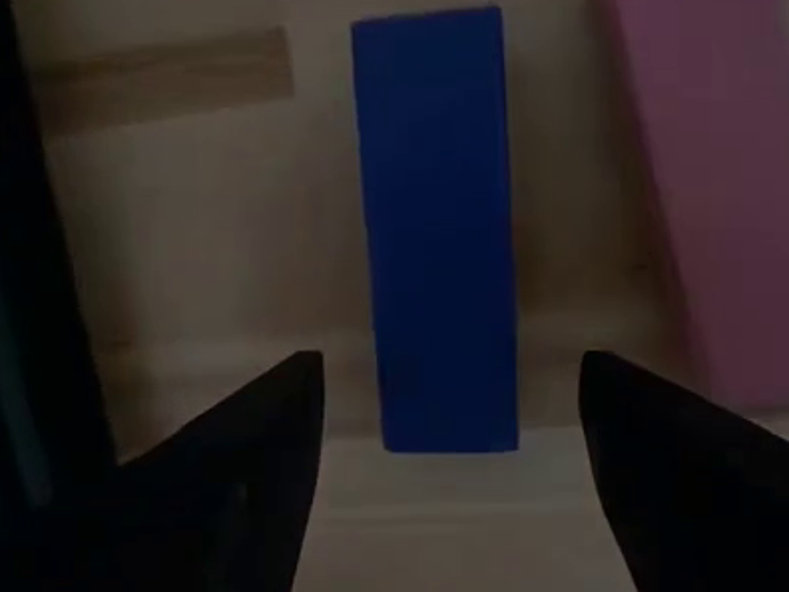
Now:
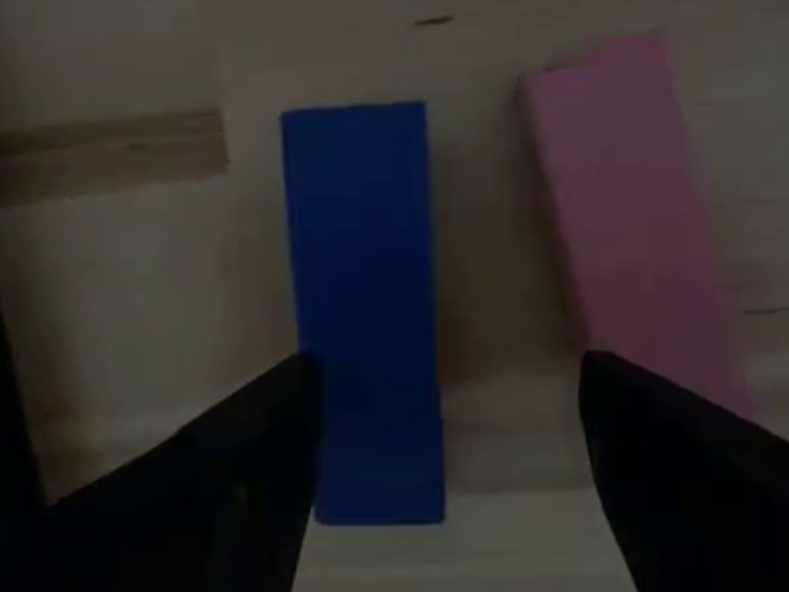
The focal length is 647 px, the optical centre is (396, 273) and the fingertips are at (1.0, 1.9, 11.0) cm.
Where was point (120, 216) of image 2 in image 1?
[182, 142]
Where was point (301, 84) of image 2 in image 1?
out of view
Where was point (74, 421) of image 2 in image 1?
[136, 350]
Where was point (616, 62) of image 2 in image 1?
out of view
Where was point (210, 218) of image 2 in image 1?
[274, 142]
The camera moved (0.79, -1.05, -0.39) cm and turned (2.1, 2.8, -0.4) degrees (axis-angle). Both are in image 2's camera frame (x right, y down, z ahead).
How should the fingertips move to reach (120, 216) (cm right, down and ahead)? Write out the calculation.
Same point in image 1: (182, 142)
Lens distortion: small
With the camera's turn undone = (182, 142) rotated by (-2.1, -2.8, 0.4) degrees = (149, 163)
Disparity in y = 163 - 216 = -53 px
Pixels from centre = 163 - 273 = -110 px
Depth = (focal length × move down - pixels from centre × move ahead) / disparity = (647 × (-1.05) - (-110) × (-0.39)) / (-53) = (-679.35 - 42.9) / (-53) = -722.25 / (-53) = 13.6 cm
Right of the camera = (x - centre x) × depth / focal length = (120 - 396) × 13.6 / 647 = -5.8 cm
Down from the camera = (y - centre y) × depth / focal length = (216 - 273) × 13.6 / 647 = -1.2 cm
From the fingertips = (right, down, depth) - fingertips = (-5.8, -1.2, 13.6) - (1.0, 1.9, 11.0) = (-6.8, -3.1, 2.6) cm
Between the fingers? no
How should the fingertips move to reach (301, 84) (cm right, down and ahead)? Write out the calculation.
Same point in image 1: out of view, so can't triangulate
Depth ≈ 12.7 cm
Right of the camera = (x - centre x) × depth / focal length = (301 - 396) × 12.7 / 647 = -1.9 cm
Down from the camera = (y - centre y) × depth / focal length = (84 - 273) × 12.7 / 647 = -3.7 cm
From the fingertips = (right, down, depth) - fingertips = (-1.9, -3.7, 12.7) - (1.0, 1.9, 11.0) = (-2.9, -5.6, 1.7) cm
Between the fingers? no
